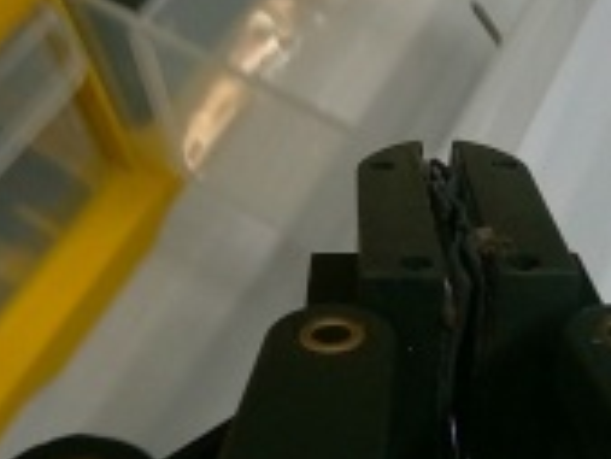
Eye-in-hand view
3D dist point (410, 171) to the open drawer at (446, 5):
8.0 in
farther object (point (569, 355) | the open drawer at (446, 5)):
The open drawer at (446, 5)
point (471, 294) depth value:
3.3 in
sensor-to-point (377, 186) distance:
3.8 in
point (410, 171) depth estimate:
4.1 in
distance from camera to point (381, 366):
2.7 in
